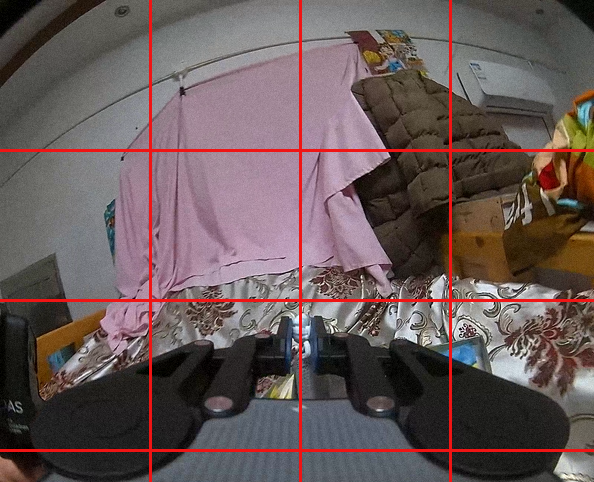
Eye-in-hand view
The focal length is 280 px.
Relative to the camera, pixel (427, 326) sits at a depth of 17.9 inches.
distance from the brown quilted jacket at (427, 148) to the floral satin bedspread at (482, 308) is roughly 15.9 inches
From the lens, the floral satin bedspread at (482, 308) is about 15.3 inches away.
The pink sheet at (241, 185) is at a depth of 42.4 inches.
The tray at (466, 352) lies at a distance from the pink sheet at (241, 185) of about 38.8 inches.
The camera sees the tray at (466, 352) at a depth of 13.0 inches.
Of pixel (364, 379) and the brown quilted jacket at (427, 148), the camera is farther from the brown quilted jacket at (427, 148).
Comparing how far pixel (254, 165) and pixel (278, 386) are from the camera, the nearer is pixel (278, 386).
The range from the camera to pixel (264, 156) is 42.7 inches.
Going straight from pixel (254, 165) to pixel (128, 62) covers 44.4 inches.
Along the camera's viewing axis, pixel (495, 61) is 44.9 inches out.
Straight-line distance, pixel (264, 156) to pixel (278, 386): 35.9 inches.
